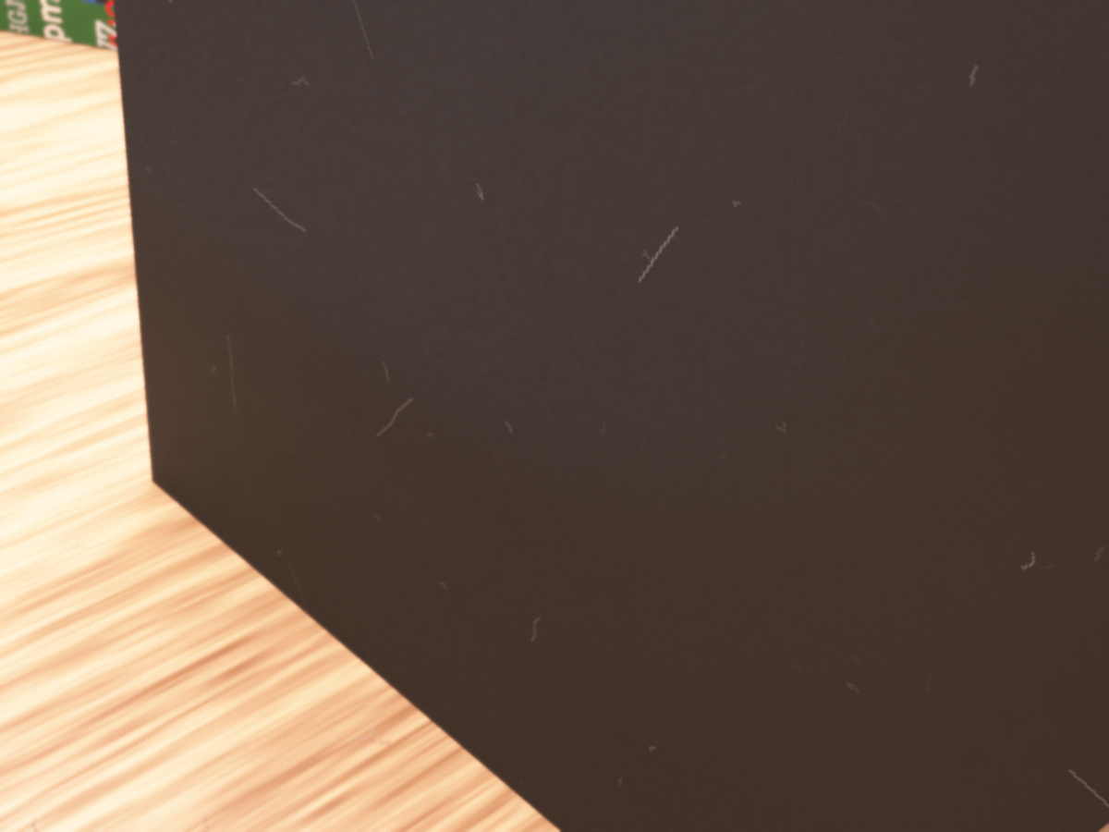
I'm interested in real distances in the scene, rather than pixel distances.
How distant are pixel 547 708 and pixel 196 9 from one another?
0.142m

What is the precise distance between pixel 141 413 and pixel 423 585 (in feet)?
0.376

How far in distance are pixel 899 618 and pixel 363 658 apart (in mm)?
147

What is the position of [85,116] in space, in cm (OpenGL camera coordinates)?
(-15.3, 9.8, -39.6)

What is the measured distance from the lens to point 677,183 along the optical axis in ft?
0.500

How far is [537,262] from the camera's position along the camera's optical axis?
0.176m

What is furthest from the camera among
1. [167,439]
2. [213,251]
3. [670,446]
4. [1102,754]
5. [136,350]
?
[136,350]

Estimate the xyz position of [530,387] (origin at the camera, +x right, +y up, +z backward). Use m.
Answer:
(-0.004, 0.004, -0.191)

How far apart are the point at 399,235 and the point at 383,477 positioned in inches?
2.27

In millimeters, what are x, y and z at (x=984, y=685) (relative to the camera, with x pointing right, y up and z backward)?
(58, -36, -163)

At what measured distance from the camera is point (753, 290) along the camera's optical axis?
15.3cm

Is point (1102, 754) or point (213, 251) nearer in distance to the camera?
point (1102, 754)

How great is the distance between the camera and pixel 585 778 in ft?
0.796

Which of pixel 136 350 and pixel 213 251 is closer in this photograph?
pixel 213 251

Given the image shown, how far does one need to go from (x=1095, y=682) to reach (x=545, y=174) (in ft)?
0.317

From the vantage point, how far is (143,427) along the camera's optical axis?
1.028ft

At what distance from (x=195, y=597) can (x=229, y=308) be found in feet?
0.266

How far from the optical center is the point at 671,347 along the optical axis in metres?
0.167

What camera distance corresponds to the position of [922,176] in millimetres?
131

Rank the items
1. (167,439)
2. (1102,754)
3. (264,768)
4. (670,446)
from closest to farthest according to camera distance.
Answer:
(1102,754) → (670,446) → (264,768) → (167,439)

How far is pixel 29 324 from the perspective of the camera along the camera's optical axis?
330mm

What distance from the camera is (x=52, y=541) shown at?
285 mm
